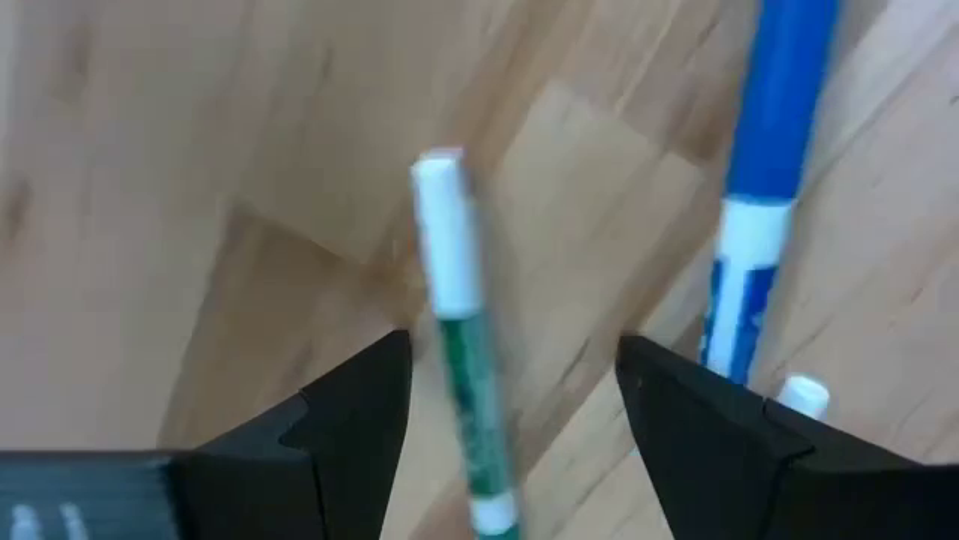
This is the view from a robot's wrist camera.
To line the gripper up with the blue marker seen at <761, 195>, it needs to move 0.03 m to the right.
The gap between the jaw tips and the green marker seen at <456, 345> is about 0.02 m.
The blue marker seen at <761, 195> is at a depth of 0.08 m.
